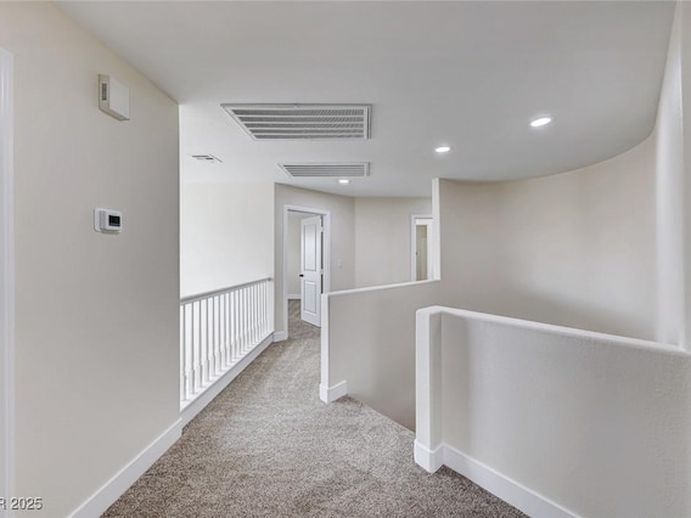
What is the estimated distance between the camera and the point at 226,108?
7.07 ft

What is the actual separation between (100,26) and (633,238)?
431 centimetres

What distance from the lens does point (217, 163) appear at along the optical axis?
351 cm

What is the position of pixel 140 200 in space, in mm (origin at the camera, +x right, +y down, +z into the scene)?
(-1115, -322, 1834)

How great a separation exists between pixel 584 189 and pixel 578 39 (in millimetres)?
2837

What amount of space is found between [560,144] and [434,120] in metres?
1.36

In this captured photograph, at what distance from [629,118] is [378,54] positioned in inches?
79.1

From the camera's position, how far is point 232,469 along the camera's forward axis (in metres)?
1.84

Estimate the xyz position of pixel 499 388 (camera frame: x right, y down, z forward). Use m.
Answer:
(0.76, 0.64, 1.55)

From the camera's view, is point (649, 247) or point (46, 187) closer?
point (46, 187)

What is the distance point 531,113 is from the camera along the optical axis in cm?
217

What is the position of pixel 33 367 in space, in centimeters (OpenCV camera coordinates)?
(-116, 41, 127)

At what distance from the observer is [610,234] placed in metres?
3.34

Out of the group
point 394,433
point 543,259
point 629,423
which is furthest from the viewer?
point 543,259

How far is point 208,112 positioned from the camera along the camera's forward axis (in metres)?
2.26

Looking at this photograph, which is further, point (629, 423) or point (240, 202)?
point (240, 202)

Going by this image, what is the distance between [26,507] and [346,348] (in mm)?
1929

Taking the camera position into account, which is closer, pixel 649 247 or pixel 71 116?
pixel 71 116

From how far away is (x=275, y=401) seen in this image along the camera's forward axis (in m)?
2.67

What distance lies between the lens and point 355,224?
232 inches

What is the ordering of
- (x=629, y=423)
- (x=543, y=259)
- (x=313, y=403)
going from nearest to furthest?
(x=629, y=423)
(x=313, y=403)
(x=543, y=259)

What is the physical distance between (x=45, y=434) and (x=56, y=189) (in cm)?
96

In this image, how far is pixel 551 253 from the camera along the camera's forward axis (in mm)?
4006
